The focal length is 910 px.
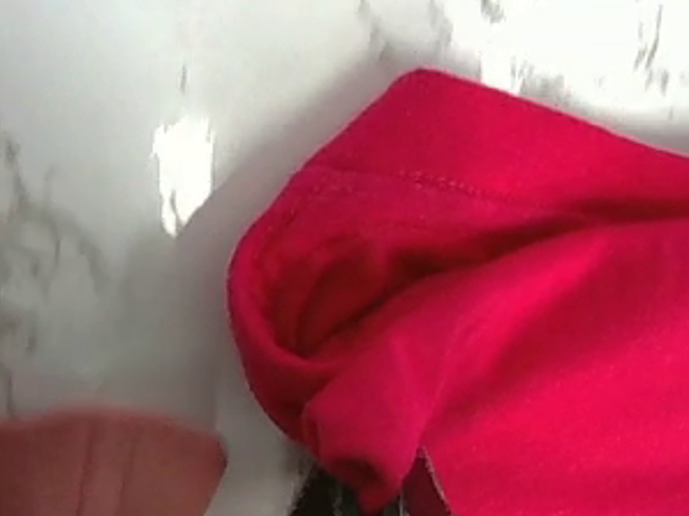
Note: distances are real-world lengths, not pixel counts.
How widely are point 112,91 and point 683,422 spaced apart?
11.6cm

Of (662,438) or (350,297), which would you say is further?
(662,438)

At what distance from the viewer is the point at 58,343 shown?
12.6 cm

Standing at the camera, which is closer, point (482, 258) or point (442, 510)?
point (442, 510)

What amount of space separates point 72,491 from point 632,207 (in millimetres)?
101

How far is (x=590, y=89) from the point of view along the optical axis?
5.99 inches

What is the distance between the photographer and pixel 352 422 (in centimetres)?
11.9

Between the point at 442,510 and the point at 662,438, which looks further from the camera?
the point at 662,438

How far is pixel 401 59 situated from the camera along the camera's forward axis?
13.6 cm

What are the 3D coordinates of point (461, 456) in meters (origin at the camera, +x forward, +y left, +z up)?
(0.146, -0.019, -0.033)

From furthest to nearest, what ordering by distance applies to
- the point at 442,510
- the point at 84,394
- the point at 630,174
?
the point at 630,174 > the point at 84,394 > the point at 442,510

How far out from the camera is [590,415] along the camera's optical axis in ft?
0.510

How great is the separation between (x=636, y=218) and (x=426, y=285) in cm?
4.4

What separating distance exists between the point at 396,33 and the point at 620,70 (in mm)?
43

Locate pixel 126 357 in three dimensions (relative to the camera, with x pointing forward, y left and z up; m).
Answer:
(0.131, 0.031, -0.014)

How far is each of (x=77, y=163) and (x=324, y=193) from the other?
3.4cm

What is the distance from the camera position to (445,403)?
0.140 meters

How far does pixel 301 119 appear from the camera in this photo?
0.132 metres

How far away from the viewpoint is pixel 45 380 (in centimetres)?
12.7

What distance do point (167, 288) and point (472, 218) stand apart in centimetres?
4.7

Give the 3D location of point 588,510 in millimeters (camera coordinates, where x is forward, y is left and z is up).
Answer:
(162, -45, -46)

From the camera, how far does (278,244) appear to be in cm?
13.1

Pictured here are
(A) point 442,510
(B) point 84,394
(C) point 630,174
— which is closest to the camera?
(A) point 442,510
